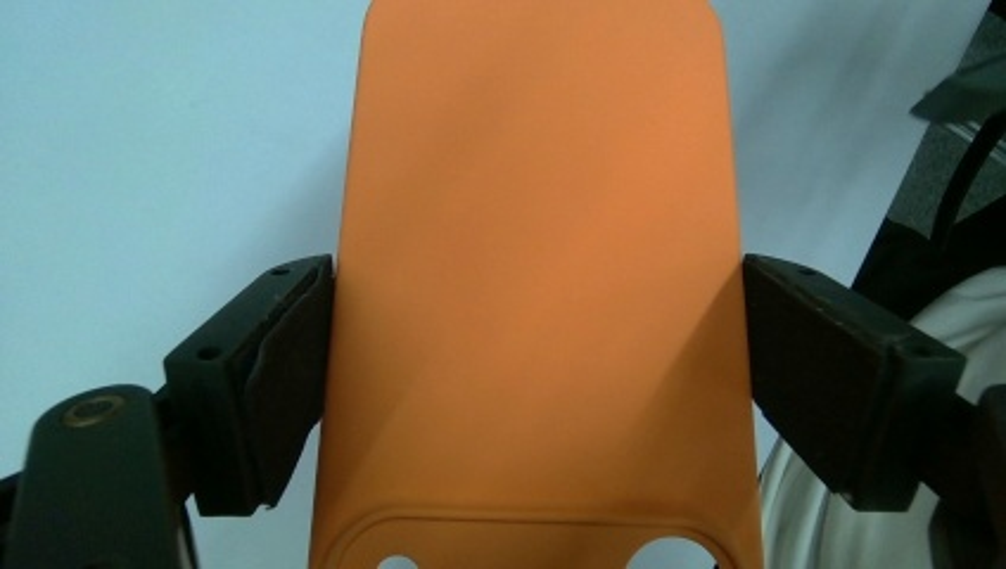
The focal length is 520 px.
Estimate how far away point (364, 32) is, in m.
0.10
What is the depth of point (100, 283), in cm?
18.4
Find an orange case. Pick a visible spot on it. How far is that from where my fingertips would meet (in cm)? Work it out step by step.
Where the fingertips would meet: pixel (549, 293), depth ~ 11.2 cm
Orange case: pixel (539, 437), depth ~ 8.0 cm
Forward = object depth - fingertip depth = 8.0 - 11.2 = -3.2 cm
Right of the fingertips ~ -0.4 cm
Down from the fingertips ~ 2.2 cm
Total distance = sqrt(forward**2 + right**2 + down**2) = sqrt((-3.2)**2 + (-0.4)**2 + 2.2**2) = 3.9 cm
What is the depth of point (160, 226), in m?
0.19
